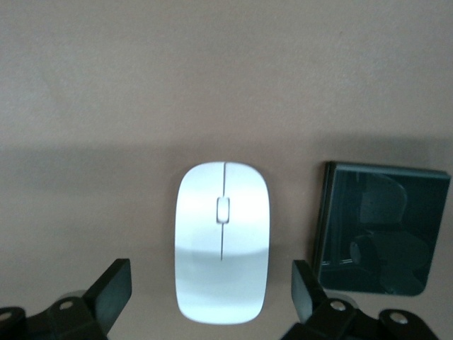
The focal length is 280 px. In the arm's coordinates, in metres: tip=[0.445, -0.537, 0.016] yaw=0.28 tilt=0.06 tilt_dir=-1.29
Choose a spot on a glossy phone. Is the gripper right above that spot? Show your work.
Glossy phone: at (379, 229)
Going straight down, the gripper lands at: (211, 275)
Error right in the picture ≈ 0.104 m
Error up in the picture ≈ 0.024 m
Picture right, in the arm's axes = (cos(yaw), sin(yaw)) = (cos(0.28), sin(0.28)) = (0.961, 0.276)
Picture up, in the arm's axes = (-sin(yaw), cos(yaw)) = (-0.276, 0.961)
Move = error right · picture right + error up · picture up = 0.104 · (0.961, 0.276) + 0.024 · (-0.276, 0.961) = (0.093, 0.052) m
Goal = tip + move = (0.445, -0.537) + (0.093, 0.052) = (0.538, -0.485) m
Distance to move = √(0.093² + 0.052²) = 0.107 m
Lined up (within 0.02 m)? 0.107 ≥ 0.02, so no
